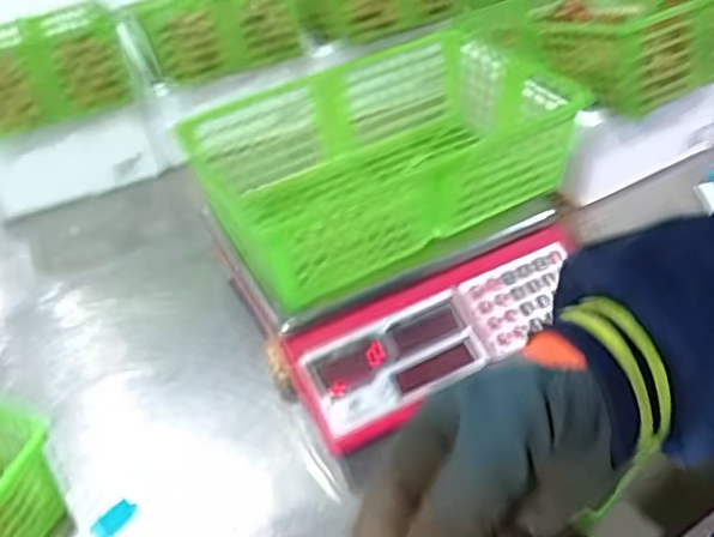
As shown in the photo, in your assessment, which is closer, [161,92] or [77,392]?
[77,392]

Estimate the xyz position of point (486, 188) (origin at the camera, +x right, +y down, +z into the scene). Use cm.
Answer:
(12.0, -7.3, 65.7)

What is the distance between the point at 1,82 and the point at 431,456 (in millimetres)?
713

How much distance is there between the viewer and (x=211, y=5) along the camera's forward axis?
856mm

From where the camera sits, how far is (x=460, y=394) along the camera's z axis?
0.32m

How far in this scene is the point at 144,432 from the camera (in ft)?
2.29

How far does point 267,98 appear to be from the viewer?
2.323ft

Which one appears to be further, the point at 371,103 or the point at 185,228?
the point at 185,228

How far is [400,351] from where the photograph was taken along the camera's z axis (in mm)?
638

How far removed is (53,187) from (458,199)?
25.03 inches

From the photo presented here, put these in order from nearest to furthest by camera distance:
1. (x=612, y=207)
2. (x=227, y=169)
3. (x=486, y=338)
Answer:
(x=486, y=338) < (x=227, y=169) < (x=612, y=207)

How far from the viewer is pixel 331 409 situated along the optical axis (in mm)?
611

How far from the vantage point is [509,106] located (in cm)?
76.6

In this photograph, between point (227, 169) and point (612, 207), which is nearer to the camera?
point (227, 169)

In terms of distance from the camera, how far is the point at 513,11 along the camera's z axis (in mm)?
972

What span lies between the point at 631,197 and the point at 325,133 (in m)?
0.39

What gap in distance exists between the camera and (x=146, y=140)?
955mm

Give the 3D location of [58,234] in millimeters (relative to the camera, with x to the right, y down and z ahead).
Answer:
(-384, -44, 918)

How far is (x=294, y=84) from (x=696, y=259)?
1.574 ft

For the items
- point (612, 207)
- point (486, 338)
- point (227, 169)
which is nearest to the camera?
point (486, 338)

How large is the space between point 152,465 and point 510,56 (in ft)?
1.82

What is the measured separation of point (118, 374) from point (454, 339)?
1.156 ft

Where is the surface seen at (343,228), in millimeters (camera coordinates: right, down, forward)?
(-13, -39, 689)
